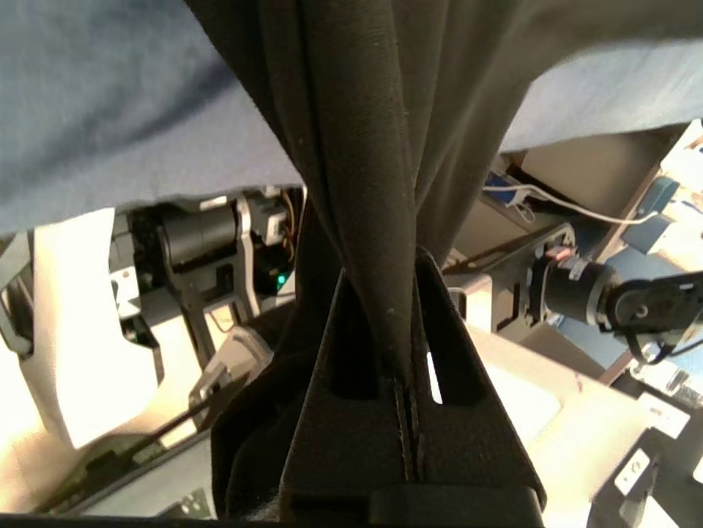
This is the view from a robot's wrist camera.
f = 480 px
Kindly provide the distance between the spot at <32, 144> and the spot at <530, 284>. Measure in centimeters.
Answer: The straight-line distance between the spot at <32, 144> and the spot at <530, 284> is 60.6 cm.
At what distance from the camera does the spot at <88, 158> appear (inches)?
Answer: The spot at <88, 158> lies at roughly 7.6 in from the camera.
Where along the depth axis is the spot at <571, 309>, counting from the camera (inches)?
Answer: Measured from the camera, the spot at <571, 309> is 24.2 in away.
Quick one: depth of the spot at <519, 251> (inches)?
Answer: From the lens, the spot at <519, 251> is about 24.4 in away.
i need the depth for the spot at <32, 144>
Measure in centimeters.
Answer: The spot at <32, 144> is at a depth of 17.4 cm.
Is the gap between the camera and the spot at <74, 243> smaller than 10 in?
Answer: No
